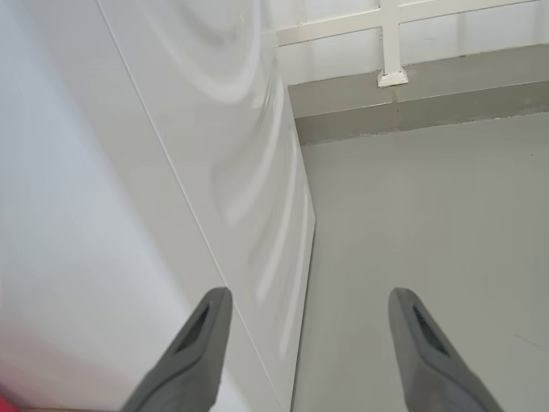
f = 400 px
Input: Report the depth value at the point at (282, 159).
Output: 56.2 cm.
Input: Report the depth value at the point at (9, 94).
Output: 18.8 cm.
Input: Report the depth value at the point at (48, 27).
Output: 18.0 cm.
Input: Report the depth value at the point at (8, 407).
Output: 32.1 cm.
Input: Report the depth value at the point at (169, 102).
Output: 27.2 cm.
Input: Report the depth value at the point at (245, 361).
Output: 33.4 cm.
